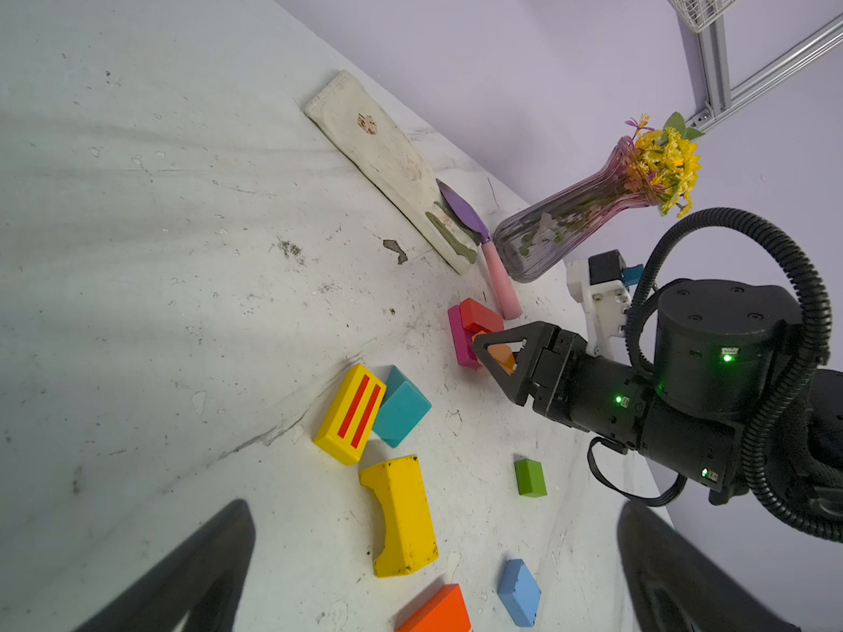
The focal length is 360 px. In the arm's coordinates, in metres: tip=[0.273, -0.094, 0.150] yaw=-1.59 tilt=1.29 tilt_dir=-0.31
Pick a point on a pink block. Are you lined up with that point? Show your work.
Pink block: at (461, 337)
Going straight down, the gripper lands at: (225, 581)
Error right in the image ≈ 0.158 m
Error up in the image ≈ 0.207 m
Image right, in the arm's axes = (cos(yaw), sin(yaw)) = (cos(-1.59), sin(-1.59)) = (-0.019, -1.000)
Image up, in the arm's axes = (-sin(yaw), cos(yaw)) = (1.000, -0.019)
Move = error right × image right + error up × image up = 0.158 × (-0.019, -1.000) + 0.207 × (1.000, -0.019) = (0.204, -0.162) m
New position = tip + move = (0.273, -0.094) + (0.204, -0.162) = (0.477, -0.256) m
Distance to move = √(0.204² + (-0.162)²) = 0.260 m
Lined up (within 0.02 m)? 0.260 ≥ 0.02, so no
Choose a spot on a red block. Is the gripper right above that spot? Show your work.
Red block: at (439, 624)
Going straight down, the gripper lands at: (225, 581)
Error right in the image ≈ 0.128 m
Error up in the image ≈ -0.013 m
Image right, in the arm's axes = (cos(yaw), sin(yaw)) = (cos(-1.59), sin(-1.59)) = (-0.019, -1.000)
Image up, in the arm's axes = (-sin(yaw), cos(yaw)) = (1.000, -0.019)
Move = error right × image right + error up × image up = 0.128 × (-0.019, -1.000) + (-0.013) × (1.000, -0.019) = (-0.015, -0.128) m
New position = tip + move = (0.273, -0.094) + (-0.015, -0.128) = (0.258, -0.222) m
Distance to move = √((-0.015)² + (-0.128)²) = 0.129 m
Lined up (within 0.02 m)? 0.129 ≥ 0.02, so no
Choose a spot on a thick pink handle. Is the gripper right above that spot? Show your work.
Thick pink handle: at (511, 307)
Going straight down, the gripper lands at: (225, 581)
Error right in the image ≈ 0.252 m
Error up in the image ≈ 0.297 m
Image right, in the arm's axes = (cos(yaw), sin(yaw)) = (cos(-1.59), sin(-1.59)) = (-0.019, -1.000)
Image up, in the arm's axes = (-sin(yaw), cos(yaw)) = (1.000, -0.019)
Move = error right × image right + error up × image up = 0.252 × (-0.019, -1.000) + 0.297 × (1.000, -0.019) = (0.292, -0.258) m
New position = tip + move = (0.273, -0.094) + (0.292, -0.258) = (0.565, -0.352) m
Distance to move = √(0.292² + (-0.258)²) = 0.390 m
Lined up (within 0.02 m)? 0.390 ≥ 0.02, so no
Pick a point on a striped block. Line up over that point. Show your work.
Striped block: at (342, 437)
Going straight down, the gripper lands at: (225, 581)
Error right in the image ≈ 0.039 m
Error up in the image ≈ 0.071 m
Image right, in the arm's axes = (cos(yaw), sin(yaw)) = (cos(-1.59), sin(-1.59)) = (-0.019, -1.000)
Image up, in the arm's axes = (-sin(yaw), cos(yaw)) = (1.000, -0.019)
Move = error right × image right + error up × image up = 0.039 × (-0.019, -1.000) + 0.071 × (1.000, -0.019) = (0.070, -0.040) m
New position = tip + move = (0.273, -0.094) + (0.070, -0.040) = (0.343, -0.134) m
Distance to move = √(0.070² + (-0.040)²) = 0.081 m
Lined up before moving (within 0.02 m)? 0.081 ≥ 0.02, so no
